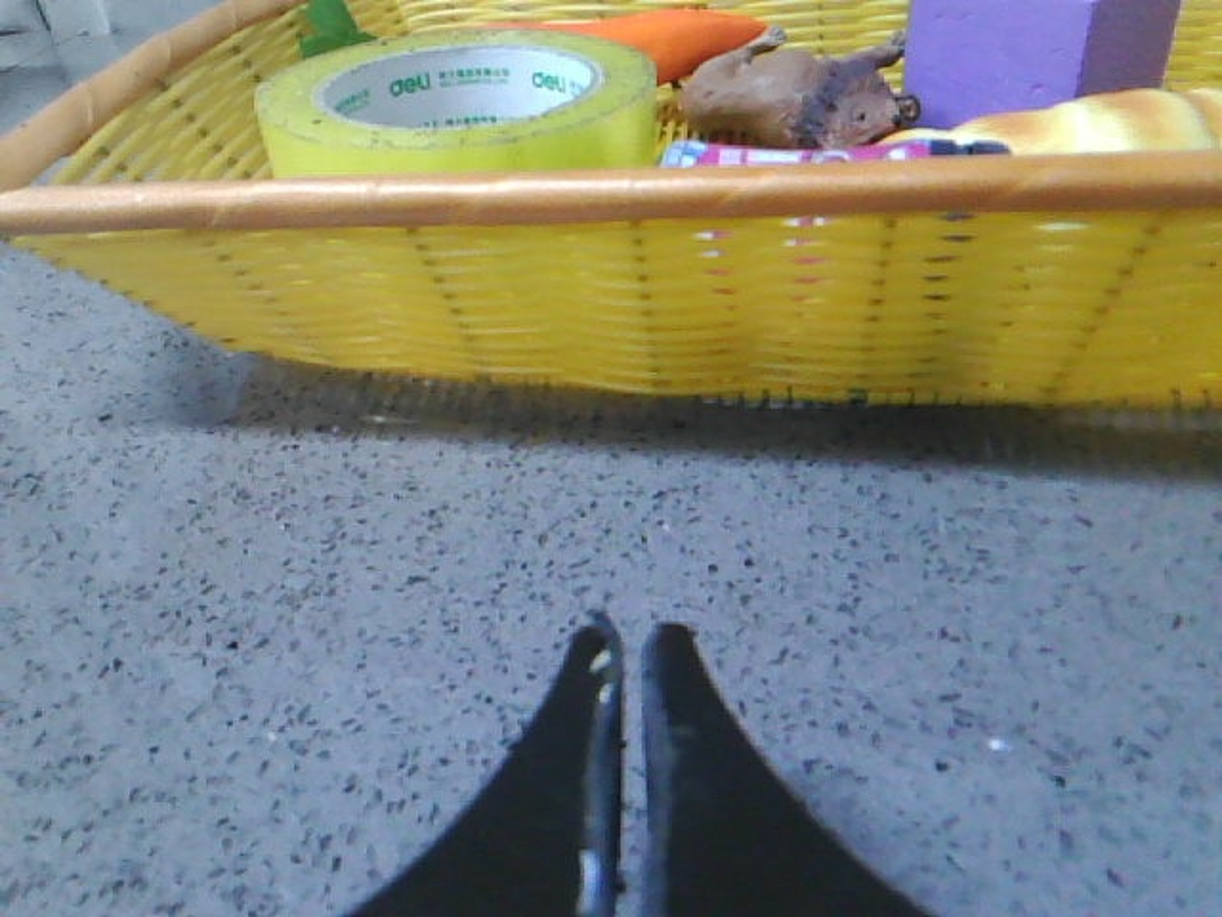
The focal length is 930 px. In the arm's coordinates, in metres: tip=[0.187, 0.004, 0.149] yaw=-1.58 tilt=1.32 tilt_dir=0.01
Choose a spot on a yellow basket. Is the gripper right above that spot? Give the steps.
Yellow basket: pixel (573, 289)
Going straight down, the gripper lands at: (647, 879)
Gap right in the image ≈ -0.007 m
Gap up in the image ≈ 0.095 m
Image right, in the arm's axes = (cos(yaw), sin(yaw)) = (cos(-1.58), sin(-1.58)) = (-0.009, -1.000)
Image up, in the arm's axes = (-sin(yaw), cos(yaw)) = (1.000, -0.009)
Move = gap right · image right + gap up · image up = -0.007 · (-0.009, -1.000) + 0.095 · (1.000, -0.009) = (0.095, 0.006) m
Target = tip + move = (0.187, 0.004) + (0.095, 0.006) = (0.282, 0.010) m
Distance to move = √(0.095² + 0.006²) = 0.095 m
Lined up (within 0.02 m)? 0.095 ≥ 0.02, so no
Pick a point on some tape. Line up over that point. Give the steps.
Tape: pixel (459, 100)
Going straight down, the gripper lands at: (647, 879)
Gap right in the image ≈ -0.047 m
Gap up in the image ≈ 0.241 m
Image right, in the arm's axes = (cos(yaw), sin(yaw)) = (cos(-1.58), sin(-1.58)) = (-0.009, -1.000)
Image up, in the arm's axes = (-sin(yaw), cos(yaw)) = (1.000, -0.009)
Move = gap right · image right + gap up · image up = -0.047 · (-0.009, -1.000) + 0.241 · (1.000, -0.009) = (0.241, 0.045) m
Target = tip + move = (0.187, 0.004) + (0.241, 0.045) = (0.428, 0.049) m
Distance to move = √(0.241² + 0.045²) = 0.245 m
Already lined up (within 0.02 m)? 0.245 ≥ 0.02, so no
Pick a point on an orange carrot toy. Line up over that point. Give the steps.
Orange carrot toy: pixel (659, 35)
Going straight down, the gripper lands at: (647, 879)
Gap right in the image ≈ 0.023 m
Gap up in the image ≈ 0.304 m
Image right, in the arm's axes = (cos(yaw), sin(yaw)) = (cos(-1.58), sin(-1.58)) = (-0.009, -1.000)
Image up, in the arm's axes = (-sin(yaw), cos(yaw)) = (1.000, -0.009)
Move = gap right · image right + gap up · image up = 0.023 · (-0.009, -1.000) + 0.304 · (1.000, -0.009) = (0.304, -0.026) m
Target = tip + move = (0.187, 0.004) + (0.304, -0.026) = (0.491, -0.022) m
Distance to move = √(0.304² + (-0.026)²) = 0.305 m
Already lined up (within 0.02 m)? 0.305 ≥ 0.02, so no
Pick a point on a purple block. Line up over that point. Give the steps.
Purple block: pixel (1039, 46)
Going straight down, the gripper lands at: (647, 879)
Gap right in the image ≈ 0.136 m
Gap up in the image ≈ 0.227 m
Image right, in the arm's axes = (cos(yaw), sin(yaw)) = (cos(-1.58), sin(-1.58)) = (-0.009, -1.000)
Image up, in the arm's axes = (-sin(yaw), cos(yaw)) = (1.000, -0.009)
Move = gap right · image right + gap up · image up = 0.136 · (-0.009, -1.000) + 0.227 · (1.000, -0.009) = (0.226, -0.138) m
Target = tip + move = (0.187, 0.004) + (0.226, -0.138) = (0.413, -0.134) m
Distance to move = √(0.226² + (-0.138)²) = 0.265 m
Already lined up (within 0.02 m)? 0.265 ≥ 0.02, so no
